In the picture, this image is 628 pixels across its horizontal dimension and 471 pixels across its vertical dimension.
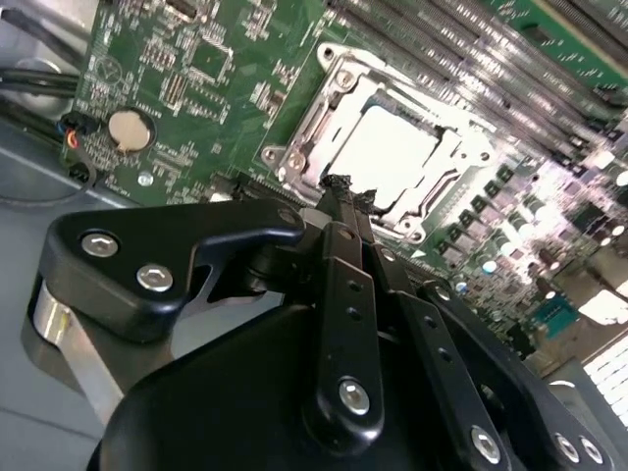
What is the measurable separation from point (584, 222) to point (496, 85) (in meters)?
0.094

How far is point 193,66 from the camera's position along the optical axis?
0.588ft

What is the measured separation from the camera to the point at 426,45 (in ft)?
0.557

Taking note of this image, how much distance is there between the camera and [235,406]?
60mm

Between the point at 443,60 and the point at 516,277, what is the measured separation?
0.138 m

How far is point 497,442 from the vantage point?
66 millimetres

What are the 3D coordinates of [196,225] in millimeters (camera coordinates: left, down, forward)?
(27, -2, 91)

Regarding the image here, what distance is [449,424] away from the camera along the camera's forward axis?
0.065m

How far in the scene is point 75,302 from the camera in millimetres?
70

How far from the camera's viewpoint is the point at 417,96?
0.181m

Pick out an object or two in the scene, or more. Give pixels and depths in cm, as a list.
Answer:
- cpu cover [324, 148]: 19.0 cm

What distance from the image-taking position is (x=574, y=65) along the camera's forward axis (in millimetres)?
172

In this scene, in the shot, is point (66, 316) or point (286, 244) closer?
point (66, 316)

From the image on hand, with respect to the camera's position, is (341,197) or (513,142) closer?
(341,197)

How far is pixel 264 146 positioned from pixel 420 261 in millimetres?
112

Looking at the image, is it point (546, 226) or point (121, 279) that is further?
point (546, 226)

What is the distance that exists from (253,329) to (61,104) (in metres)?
0.197

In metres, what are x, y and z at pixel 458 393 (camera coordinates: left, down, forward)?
(-0.028, 0.030, 0.073)
